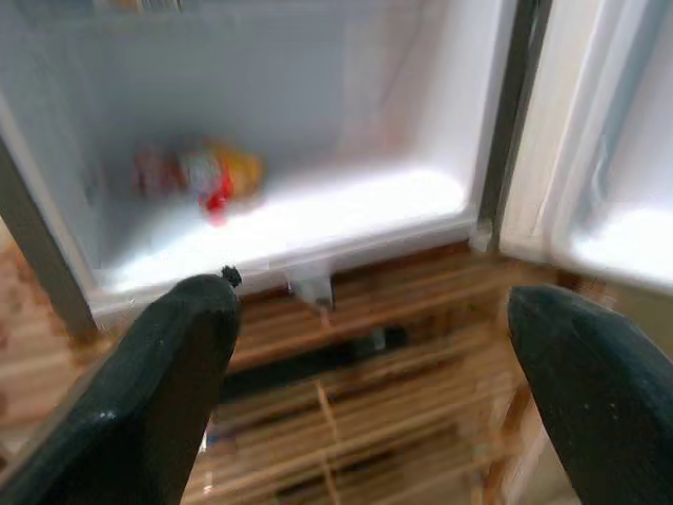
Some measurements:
Estimate depth: the surface at (623, 369). [inches] Digits only.
2.5
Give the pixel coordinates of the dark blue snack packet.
no dark blue snack packet in this image
Tell me how far into the scene the surface at (654, 199) sits, measured from the camera. [inches] Digits only.
13.3
Find a blurred red-and-yellow packet. Give the pixel, then the depth in inches.
(200, 178), 18.0 inches
